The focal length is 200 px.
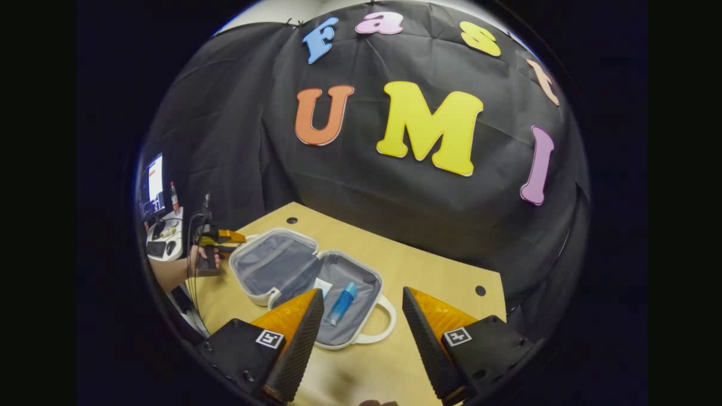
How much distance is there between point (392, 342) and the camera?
33.2 centimetres

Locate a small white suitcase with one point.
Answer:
(273, 266)

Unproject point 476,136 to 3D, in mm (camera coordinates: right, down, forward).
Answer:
(394, -264, 513)

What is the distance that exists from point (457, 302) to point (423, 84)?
34.86 inches

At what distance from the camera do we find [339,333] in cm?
32.6

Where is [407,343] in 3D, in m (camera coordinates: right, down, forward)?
(0.114, 0.399, 0.327)

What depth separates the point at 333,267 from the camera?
53.9cm

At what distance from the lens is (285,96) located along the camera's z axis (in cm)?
86.3

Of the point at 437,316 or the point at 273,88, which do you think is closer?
the point at 437,316

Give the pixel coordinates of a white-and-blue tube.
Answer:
(322, 286)

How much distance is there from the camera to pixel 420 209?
698 millimetres

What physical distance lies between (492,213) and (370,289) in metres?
0.52

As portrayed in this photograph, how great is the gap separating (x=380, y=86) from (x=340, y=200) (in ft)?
2.04

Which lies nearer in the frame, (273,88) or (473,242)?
(473,242)

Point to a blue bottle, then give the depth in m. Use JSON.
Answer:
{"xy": [341, 302], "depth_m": 0.405}

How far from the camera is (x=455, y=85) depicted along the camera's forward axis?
0.48m

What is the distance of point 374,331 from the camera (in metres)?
0.36

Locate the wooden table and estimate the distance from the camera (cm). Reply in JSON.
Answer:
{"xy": [434, 276], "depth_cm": 58.6}

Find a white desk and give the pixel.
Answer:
[172,255]

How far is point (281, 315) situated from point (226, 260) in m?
0.58

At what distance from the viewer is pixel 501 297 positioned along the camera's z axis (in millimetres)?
455

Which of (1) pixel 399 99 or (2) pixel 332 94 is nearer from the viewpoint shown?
(1) pixel 399 99
